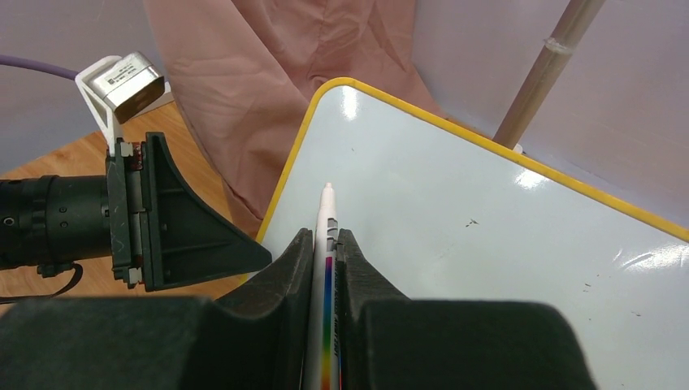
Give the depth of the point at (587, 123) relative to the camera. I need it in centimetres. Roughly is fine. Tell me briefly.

Close to 52 cm.

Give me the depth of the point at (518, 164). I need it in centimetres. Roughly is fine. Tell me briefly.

Approximately 20 cm.

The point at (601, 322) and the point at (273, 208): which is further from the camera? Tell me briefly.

The point at (273, 208).

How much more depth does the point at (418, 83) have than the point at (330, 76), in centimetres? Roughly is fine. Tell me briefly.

The point at (418, 83) is farther by 12 cm.

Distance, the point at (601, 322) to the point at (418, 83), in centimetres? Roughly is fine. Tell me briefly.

About 53 cm.

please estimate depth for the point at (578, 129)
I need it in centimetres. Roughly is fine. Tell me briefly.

It's roughly 54 cm from the lens.

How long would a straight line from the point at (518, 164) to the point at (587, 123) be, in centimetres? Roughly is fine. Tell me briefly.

My estimate is 43 cm.

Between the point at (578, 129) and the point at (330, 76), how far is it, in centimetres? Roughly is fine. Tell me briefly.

About 39 cm apart.

